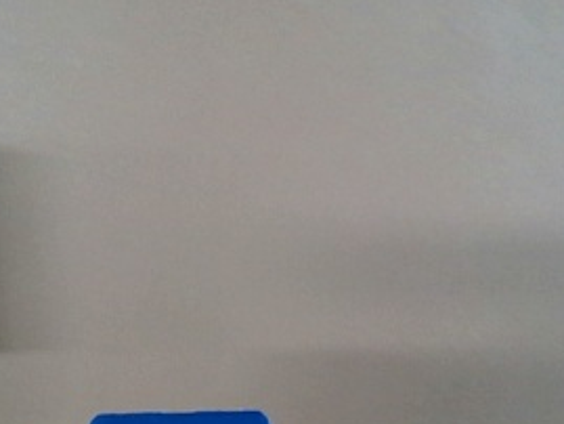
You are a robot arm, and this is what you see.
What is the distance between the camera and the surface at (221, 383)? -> about 39.4 cm
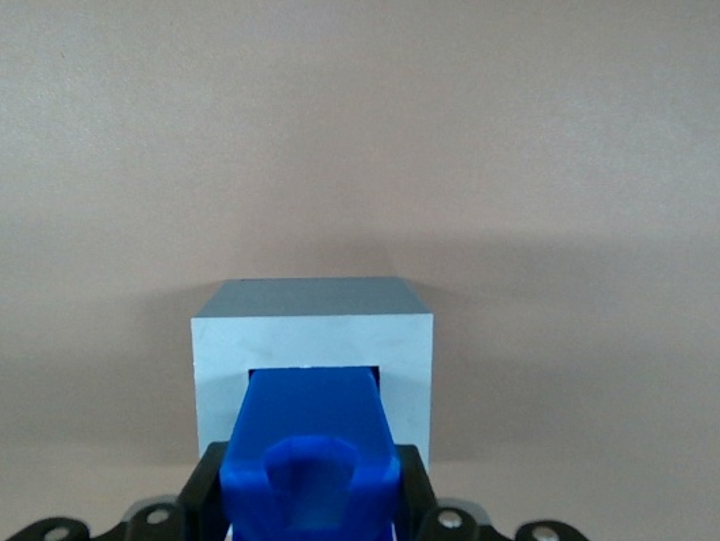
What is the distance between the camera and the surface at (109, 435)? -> about 27.4 cm
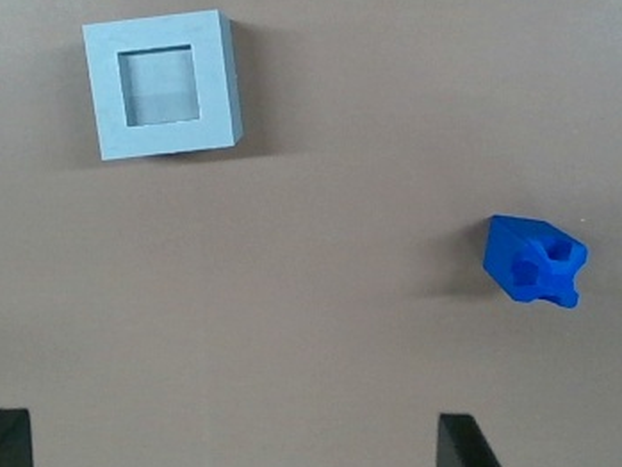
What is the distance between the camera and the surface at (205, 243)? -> about 55.0 cm
